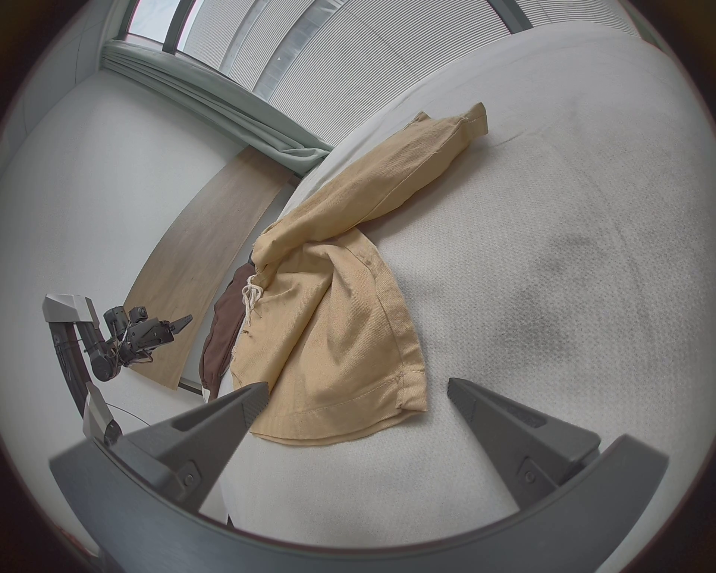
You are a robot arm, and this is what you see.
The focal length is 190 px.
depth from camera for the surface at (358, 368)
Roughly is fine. about 11 centimeters
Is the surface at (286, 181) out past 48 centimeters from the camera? yes
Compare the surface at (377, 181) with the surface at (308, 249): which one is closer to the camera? the surface at (377, 181)
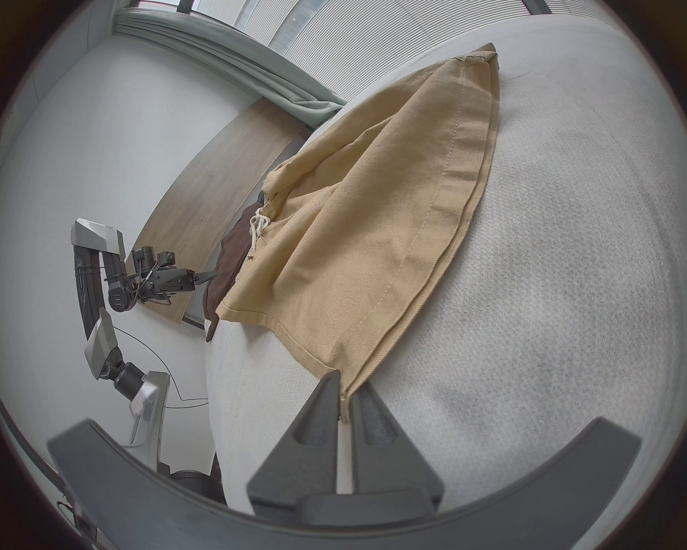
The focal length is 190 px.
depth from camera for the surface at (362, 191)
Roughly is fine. about 11 centimeters
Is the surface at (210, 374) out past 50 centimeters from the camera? no
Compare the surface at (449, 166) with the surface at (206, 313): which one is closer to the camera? the surface at (449, 166)
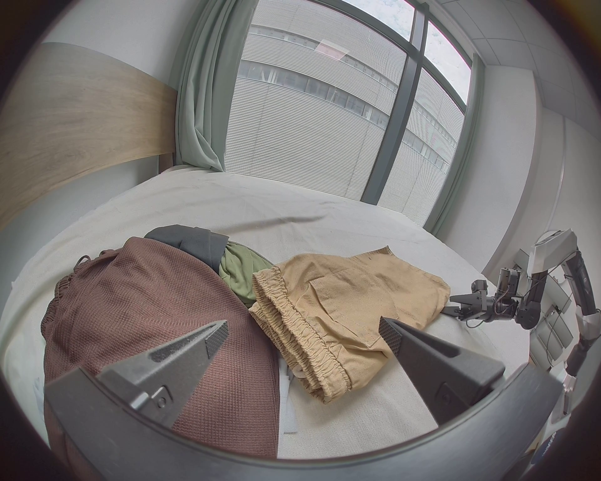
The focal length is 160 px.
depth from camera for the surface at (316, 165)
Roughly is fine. about 115 centimeters
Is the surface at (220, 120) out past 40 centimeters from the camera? yes
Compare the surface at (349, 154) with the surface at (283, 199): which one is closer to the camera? the surface at (283, 199)
